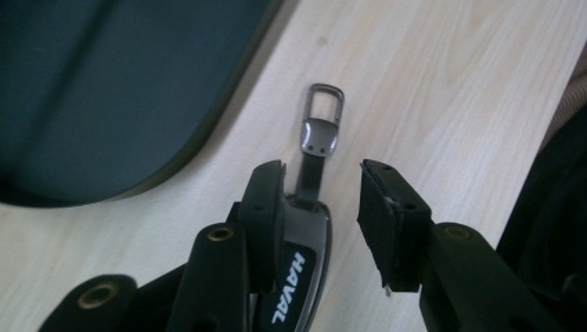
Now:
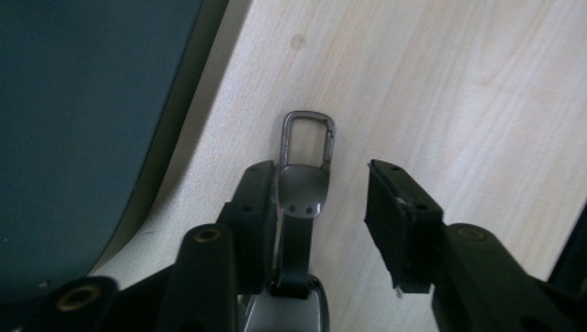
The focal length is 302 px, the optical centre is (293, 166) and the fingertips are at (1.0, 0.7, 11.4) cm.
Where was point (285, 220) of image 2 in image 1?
[304, 158]
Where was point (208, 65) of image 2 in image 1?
[259, 50]
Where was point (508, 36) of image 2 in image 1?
[464, 52]
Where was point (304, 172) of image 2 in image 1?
[321, 125]
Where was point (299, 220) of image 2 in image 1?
[315, 157]
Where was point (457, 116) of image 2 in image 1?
[430, 102]
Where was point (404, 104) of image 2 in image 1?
[393, 89]
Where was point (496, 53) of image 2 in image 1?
[457, 62]
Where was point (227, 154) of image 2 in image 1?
[266, 110]
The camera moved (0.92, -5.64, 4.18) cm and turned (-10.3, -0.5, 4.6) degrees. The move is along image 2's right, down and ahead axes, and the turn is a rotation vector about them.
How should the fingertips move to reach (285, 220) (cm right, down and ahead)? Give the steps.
Match in image 1: (304, 158)
Lens distortion: small
With the camera's turn undone = (304, 158) rotated by (10.3, 0.5, -4.6) degrees = (304, 102)
Disparity in y = 102 - 220 = -118 px
Pixels from centre = 102 - 166 = -64 px
Depth = (focal length * move down - pixels from centre * move ahead) / disparity = (302 * (-5.64) - (-64) * 4.18) / (-118) = (-1703.28 - (-267.52)) / (-118) = -1435.76 / (-118) = 12.2 cm
Right of the camera = (x - centre x) * depth / focal length = (285 - 293) * 12.2 / 302 = -0.3 cm
Down from the camera = (y - centre y) * depth / focal length = (220 - 166) * 12.2 / 302 = 2.2 cm
From the fingertips = (right, down, depth) - fingertips = (-0.3, 2.2, 12.2) - (1.0, 0.7, 11.4) = (-1.3, 1.5, 0.8) cm
Would the fingertips close on that exact spot? maybe
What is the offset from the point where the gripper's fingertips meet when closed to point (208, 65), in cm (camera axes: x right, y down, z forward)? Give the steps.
Match in image 1: (259, 50)
Lens distortion: small
With the camera's turn undone = (259, 50) rotated by (10.3, 0.5, -4.6) degrees = (246, -14)
Disparity in y = -14 - 65 = -79 px
Pixels from centre = -14 - 166 = -180 px
Depth = (focal length * move down - pixels from centre * move ahead) / disparity = (302 * (-5.64) - (-180) * 4.18) / (-79) = (-1703.28 - (-752.4)) / (-79) = -950.88 / (-79) = 12.0 cm
Right of the camera = (x - centre x) * depth / focal length = (208 - 293) * 12.0 / 302 = -3.4 cm
Down from the camera = (y - centre y) * depth / focal length = (65 - 166) * 12.0 / 302 = -4.0 cm
From the fingertips = (right, down, depth) - fingertips = (-3.4, -4.0, 12.0) - (1.0, 0.7, 11.4) = (-4.4, -4.7, 0.6) cm
Would the fingertips close on that exact spot? no
